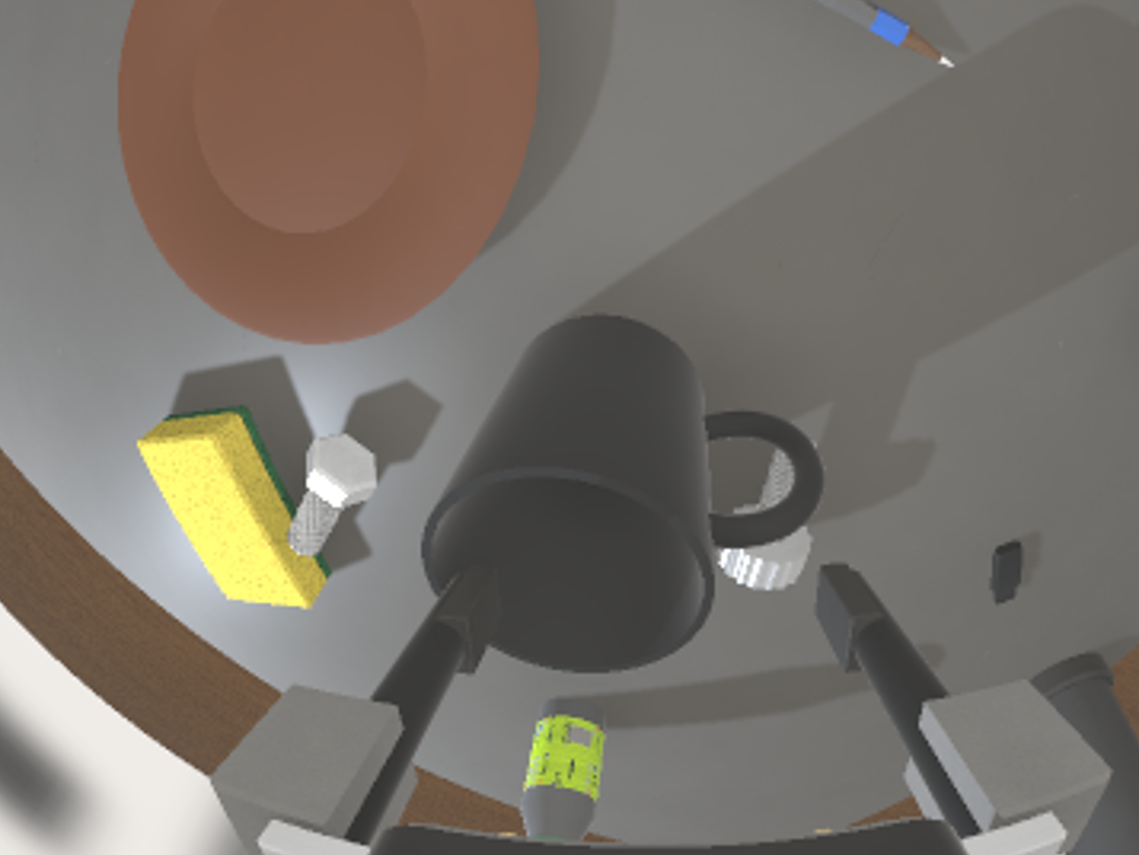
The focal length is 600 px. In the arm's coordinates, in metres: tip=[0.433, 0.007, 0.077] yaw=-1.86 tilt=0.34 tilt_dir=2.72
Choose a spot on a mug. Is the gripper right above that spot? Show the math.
Mug: pixel (588, 540)
Spot straight below the gripper: (668, 414)
Error right in the picture ≈ -0.029 m
Error up in the picture ≈ -0.037 m
Picture right, in the arm's axes = (cos(yaw), sin(yaw)) = (cos(-1.86), sin(-1.86)) = (-0.285, -0.958)
Picture up, in the arm's axes = (-sin(yaw), cos(yaw)) = (0.958, -0.285)
Move = error right × picture right + error up × picture up = -0.029 × (-0.285, -0.958) + (-0.037) × (0.958, -0.285) = (-0.027, 0.038) m
Goal = tip + move = (0.433, 0.007) + (-0.027, 0.038) = (0.406, 0.045) m
Length of the move = √((-0.027)² + 0.038²) = 0.047 m
Lined up (within 0.02 m)? 0.047 ≥ 0.02, so no
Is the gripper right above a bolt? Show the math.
Bolt: pixel (776, 556)
Spot straight below the gripper: (668, 414)
Error right in the picture ≈ 0.046 m
Error up in the picture ≈ -0.048 m
Picture right, in the arm's axes = (cos(yaw), sin(yaw)) = (cos(-1.86), sin(-1.86)) = (-0.285, -0.958)
Picture up, in the arm's axes = (-sin(yaw), cos(yaw)) = (0.958, -0.285)
Move = error right × picture right + error up × picture up = 0.046 × (-0.285, -0.958) + (-0.048) × (0.958, -0.285) = (-0.059, -0.030) m
Goal = tip + move = (0.433, 0.007) + (-0.059, -0.030) = (0.374, -0.023) m
Length of the move = √((-0.059)² + (-0.030)²) = 0.066 m
Lined up (within 0.02 m)? 0.066 ≥ 0.02, so no
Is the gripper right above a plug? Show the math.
Plug: pixel (1006, 569)
Spot straight below the gripper: (668, 414)
Error right in the picture ≈ 0.181 m
Error up in the picture ≈ -0.093 m
Picture right, in the arm's axes = (cos(yaw), sin(yaw)) = (cos(-1.86), sin(-1.86)) = (-0.285, -0.958)
Picture up, in the arm's axes = (-sin(yaw), cos(yaw)) = (0.958, -0.285)
Move = error right × picture right + error up × picture up = 0.181 × (-0.285, -0.958) + (-0.093) × (0.958, -0.285) = (-0.141, -0.147) m
Goal = tip + move = (0.433, 0.007) + (-0.141, -0.147) = (0.292, -0.140) m
Length of the move = √((-0.141)² + (-0.147)²) = 0.204 m
Lined up (within 0.02 m)? 0.204 ≥ 0.02, so no
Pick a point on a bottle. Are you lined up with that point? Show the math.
Bottle: pixel (563, 770)
Spot straight below the gripper: (668, 414)
Error right in the picture ≈ -0.055 m
Error up in the picture ≈ -0.212 m
Picture right, in the arm's axes = (cos(yaw), sin(yaw)) = (cos(-1.86), sin(-1.86)) = (-0.285, -0.958)
Picture up, in the arm's axes = (-sin(yaw), cos(yaw)) = (0.958, -0.285)
Move = error right × picture right + error up × picture up = -0.055 × (-0.285, -0.958) + (-0.212) × (0.958, -0.285) = (-0.187, 0.113) m
Goal = tip + move = (0.433, 0.007) + (-0.187, 0.113) = (0.246, 0.120) m
Length of the move = √((-0.187)² + 0.113²) = 0.218 m
Lined up (within 0.02 m)? 0.218 ≥ 0.02, so no
